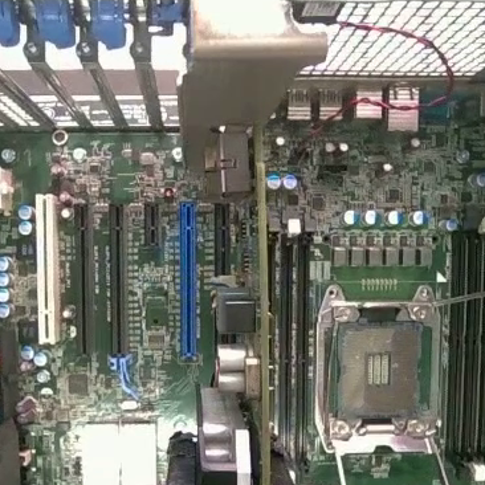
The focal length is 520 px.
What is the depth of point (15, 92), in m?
0.24
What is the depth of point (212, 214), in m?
0.31
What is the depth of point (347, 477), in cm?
32.2
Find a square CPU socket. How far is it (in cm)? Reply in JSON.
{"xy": [379, 354], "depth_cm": 31.6}
